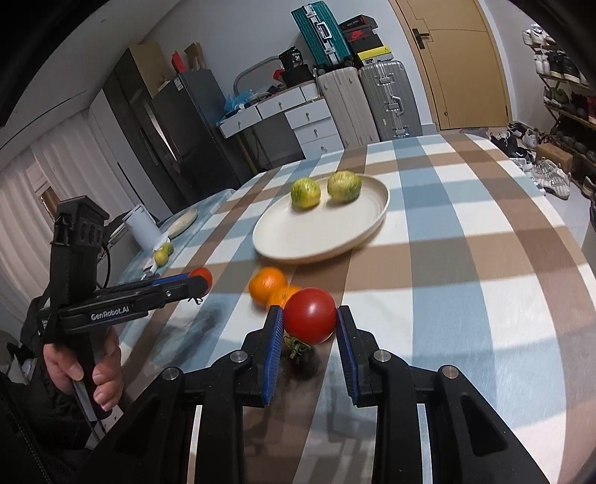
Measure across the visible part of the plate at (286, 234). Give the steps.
True size ≈ 19.5 cm
Edge pixels: (257, 252), (386, 188)
Apparent size = √((386 − 257)² + (252 − 188)²) = 144 px
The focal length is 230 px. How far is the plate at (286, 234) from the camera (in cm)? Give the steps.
Distance from the camera = focal length × true size ÷ apparent size = 230 × 19.5 ÷ 144 = 31.1 cm
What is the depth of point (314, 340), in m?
0.116
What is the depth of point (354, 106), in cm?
150.7
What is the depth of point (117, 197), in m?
2.513
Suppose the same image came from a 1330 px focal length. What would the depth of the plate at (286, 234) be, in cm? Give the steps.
Distance from the camera = focal length × true size ÷ apparent size = 1330 × 19.5 ÷ 144 = 180.1 cm
